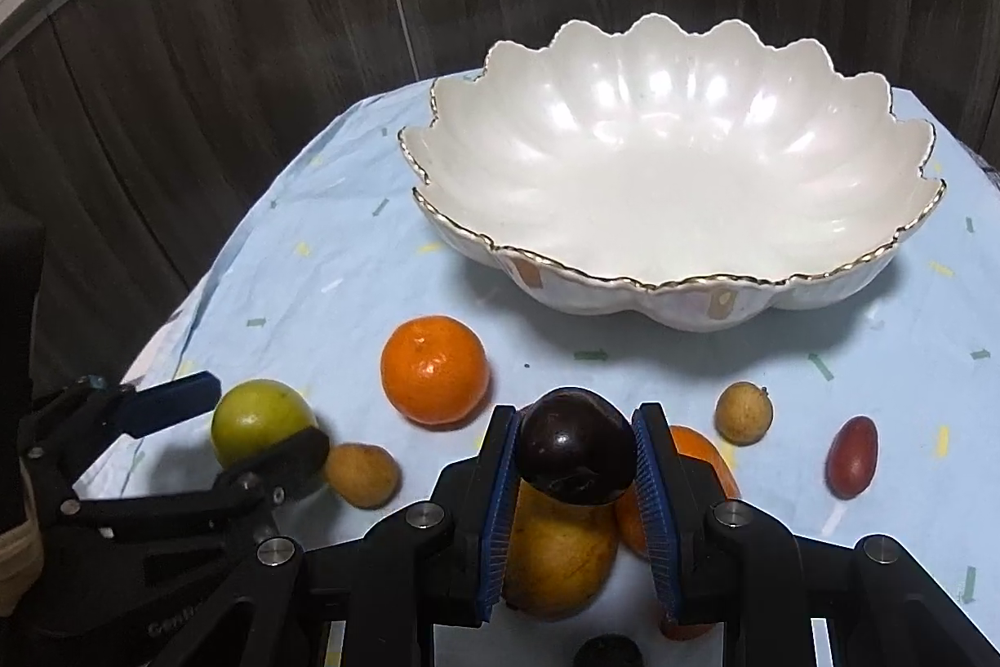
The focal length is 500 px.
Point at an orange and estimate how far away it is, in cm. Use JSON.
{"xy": [433, 370], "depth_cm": 18.4}
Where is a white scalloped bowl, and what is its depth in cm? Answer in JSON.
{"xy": [650, 181], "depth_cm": 30.0}
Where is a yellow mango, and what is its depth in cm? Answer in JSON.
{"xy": [560, 558], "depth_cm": 12.6}
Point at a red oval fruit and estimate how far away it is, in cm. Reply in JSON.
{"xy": [851, 455], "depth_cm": 15.5}
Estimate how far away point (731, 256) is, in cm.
24.6
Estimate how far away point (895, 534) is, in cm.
14.1
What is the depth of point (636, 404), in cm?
19.8
